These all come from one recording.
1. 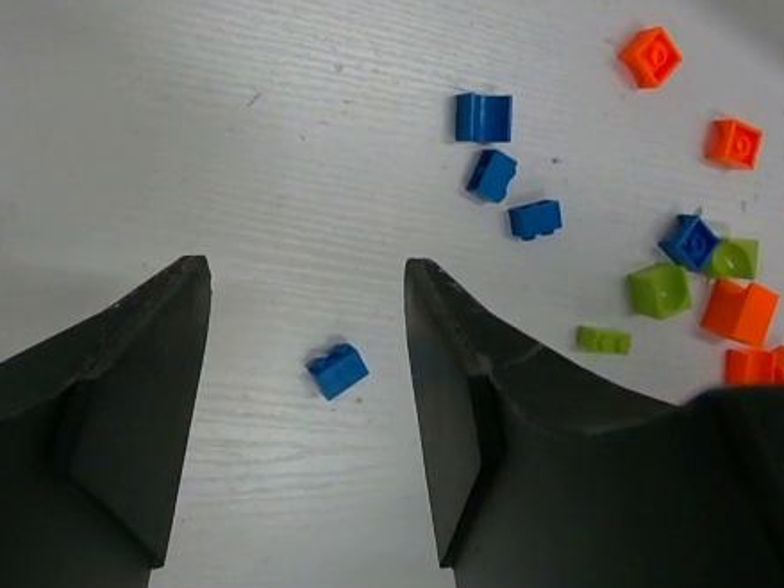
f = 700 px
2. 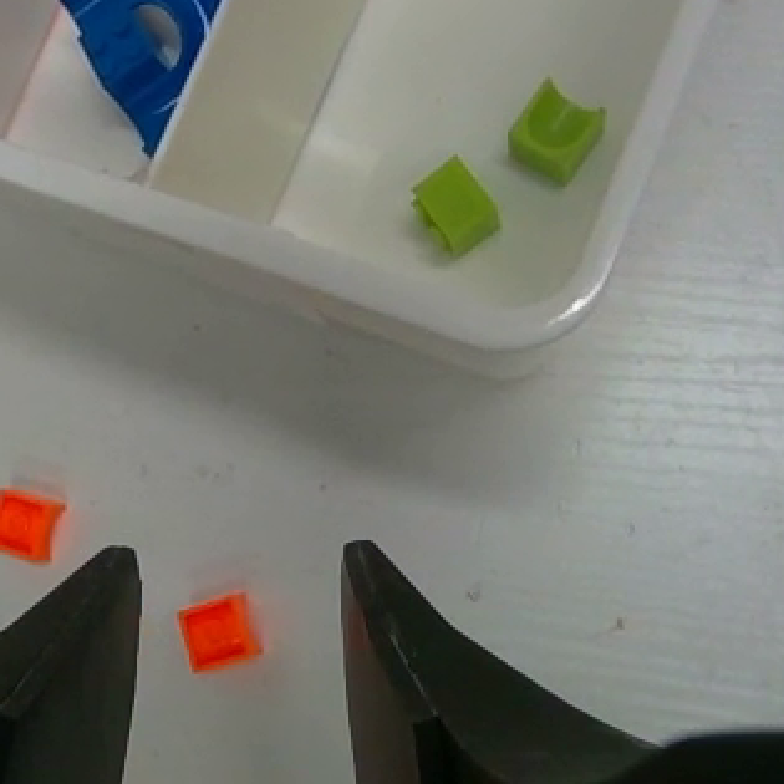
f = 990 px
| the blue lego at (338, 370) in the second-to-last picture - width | 1.7 centimeters. |
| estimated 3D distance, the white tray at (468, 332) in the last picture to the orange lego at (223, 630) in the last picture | 12.1 centimeters. |
